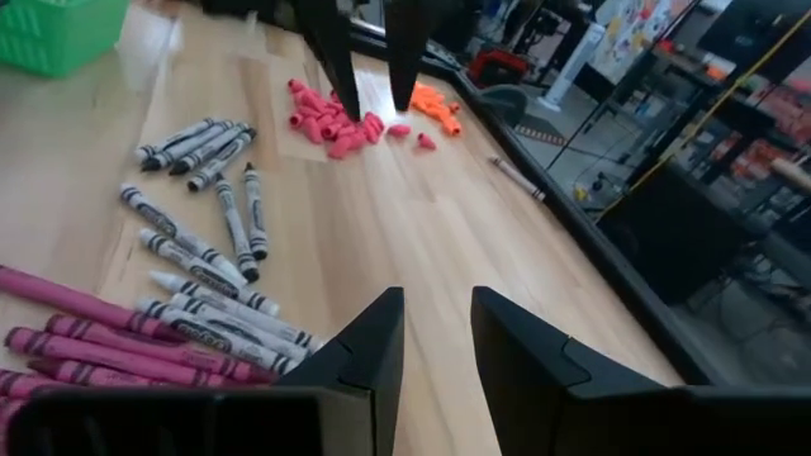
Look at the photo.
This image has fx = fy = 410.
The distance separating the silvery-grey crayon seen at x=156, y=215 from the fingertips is 19 centimetres.
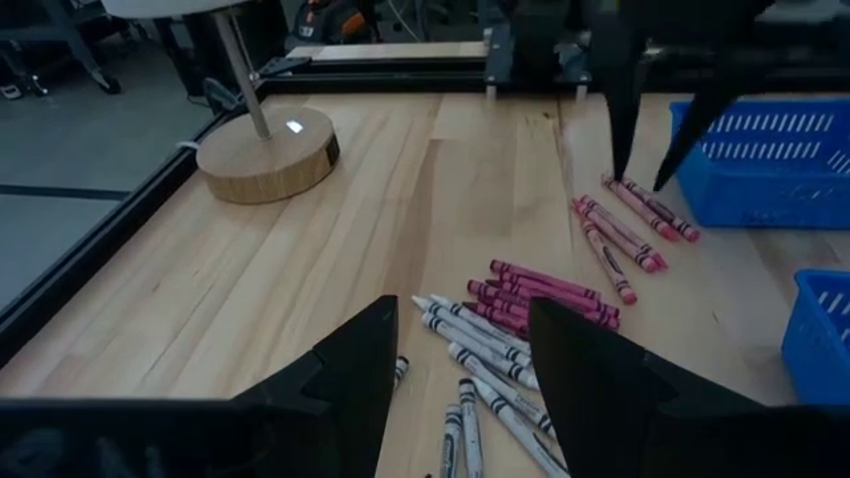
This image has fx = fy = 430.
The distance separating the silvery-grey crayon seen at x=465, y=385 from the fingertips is 16 centimetres.
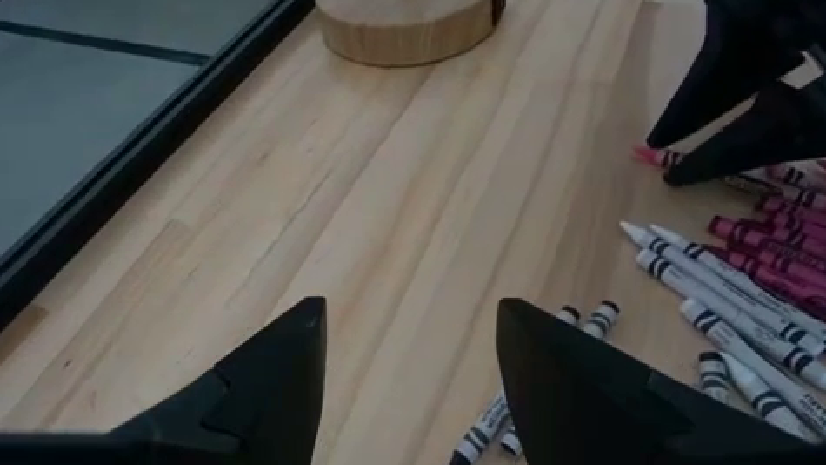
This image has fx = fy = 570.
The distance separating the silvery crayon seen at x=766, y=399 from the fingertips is 17 centimetres.
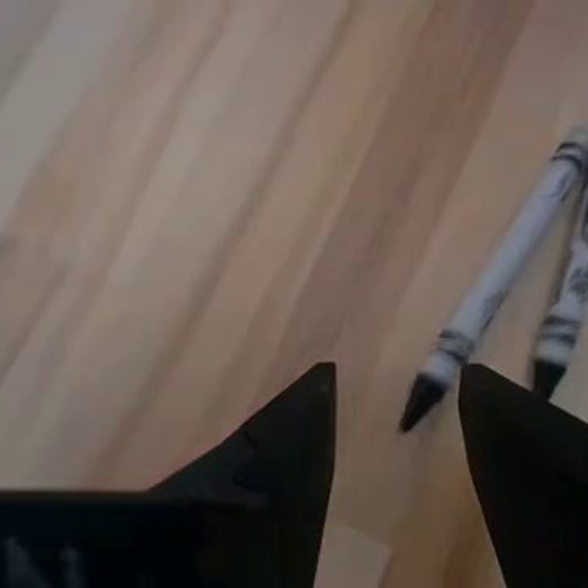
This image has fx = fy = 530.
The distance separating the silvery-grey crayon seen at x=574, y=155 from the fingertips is 8 centimetres.
